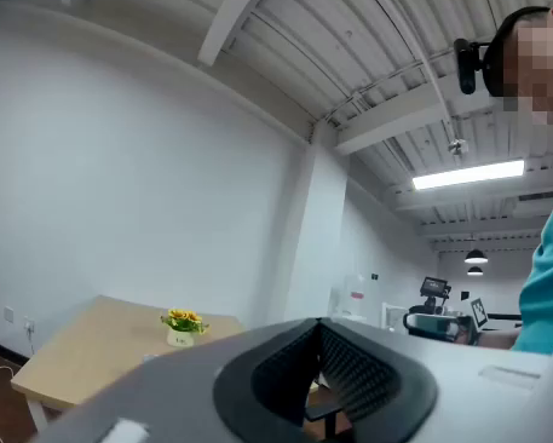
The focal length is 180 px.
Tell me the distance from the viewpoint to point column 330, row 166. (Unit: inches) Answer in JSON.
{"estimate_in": 75.5}

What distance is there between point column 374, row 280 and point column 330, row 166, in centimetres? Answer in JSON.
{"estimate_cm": 200.5}

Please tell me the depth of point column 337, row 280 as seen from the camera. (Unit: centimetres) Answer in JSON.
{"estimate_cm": 214.7}

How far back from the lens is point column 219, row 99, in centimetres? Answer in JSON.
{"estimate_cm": 154.3}

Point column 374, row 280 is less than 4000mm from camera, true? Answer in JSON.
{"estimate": true}

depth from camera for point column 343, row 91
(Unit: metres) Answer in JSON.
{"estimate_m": 1.572}

